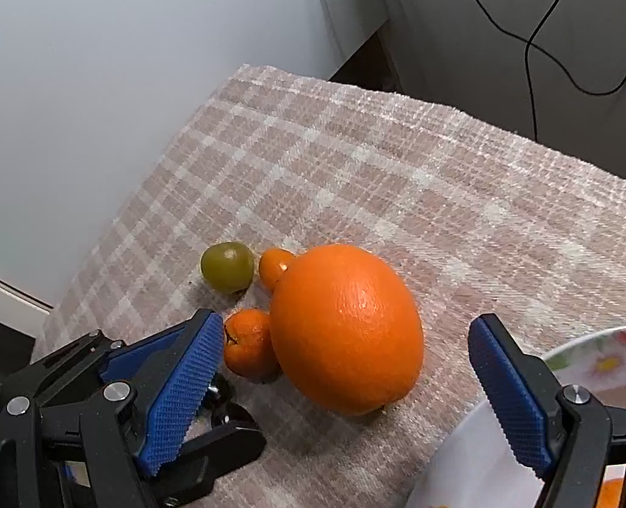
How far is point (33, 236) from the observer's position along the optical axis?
0.310 metres

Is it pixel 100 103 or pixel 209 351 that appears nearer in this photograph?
pixel 209 351

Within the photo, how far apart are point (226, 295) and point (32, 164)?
241 millimetres

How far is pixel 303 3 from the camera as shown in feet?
1.321

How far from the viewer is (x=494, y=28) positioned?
1.244 ft

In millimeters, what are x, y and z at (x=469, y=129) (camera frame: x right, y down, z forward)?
(100, -79, 217)

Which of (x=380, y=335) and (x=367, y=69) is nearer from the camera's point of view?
(x=380, y=335)

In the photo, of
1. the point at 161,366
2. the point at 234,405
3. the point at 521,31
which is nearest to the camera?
the point at 161,366

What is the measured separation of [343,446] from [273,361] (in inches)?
2.28

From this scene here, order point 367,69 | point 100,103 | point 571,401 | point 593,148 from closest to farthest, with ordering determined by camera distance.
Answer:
1. point 571,401
2. point 100,103
3. point 593,148
4. point 367,69

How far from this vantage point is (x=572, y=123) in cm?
42.1

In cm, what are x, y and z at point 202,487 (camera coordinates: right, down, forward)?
(-3.5, 7.3, 9.7)

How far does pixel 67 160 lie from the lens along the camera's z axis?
12.03 inches

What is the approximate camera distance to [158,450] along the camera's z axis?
6.9 centimetres

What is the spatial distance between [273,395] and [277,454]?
3.4cm

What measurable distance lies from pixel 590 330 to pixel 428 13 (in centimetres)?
48.6

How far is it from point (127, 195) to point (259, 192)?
0.639 feet

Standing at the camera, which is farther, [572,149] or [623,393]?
[572,149]

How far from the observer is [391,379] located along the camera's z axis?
0.134m

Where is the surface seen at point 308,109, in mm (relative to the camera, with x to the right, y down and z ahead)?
(-5, -114, 285)

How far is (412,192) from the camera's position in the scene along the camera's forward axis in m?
0.215

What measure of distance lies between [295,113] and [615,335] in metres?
0.269

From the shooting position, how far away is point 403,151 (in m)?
0.230
